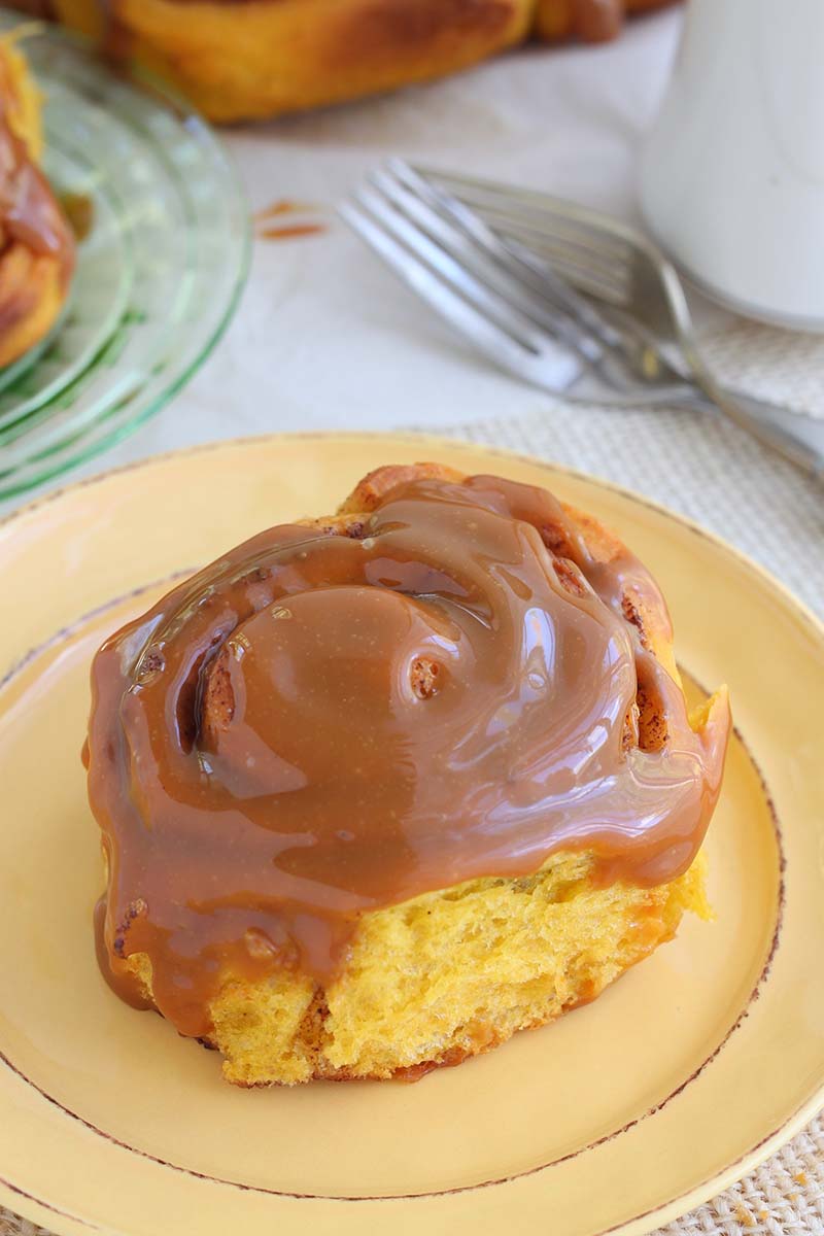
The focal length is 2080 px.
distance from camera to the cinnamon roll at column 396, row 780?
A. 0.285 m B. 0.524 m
A. 0.285 m
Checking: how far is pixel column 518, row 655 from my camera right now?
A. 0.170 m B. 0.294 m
B. 0.294 m
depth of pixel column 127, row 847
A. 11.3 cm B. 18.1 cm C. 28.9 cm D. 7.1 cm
C. 28.9 cm
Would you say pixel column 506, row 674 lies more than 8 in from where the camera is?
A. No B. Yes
B. Yes
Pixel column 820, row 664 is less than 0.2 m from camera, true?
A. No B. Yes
A. No
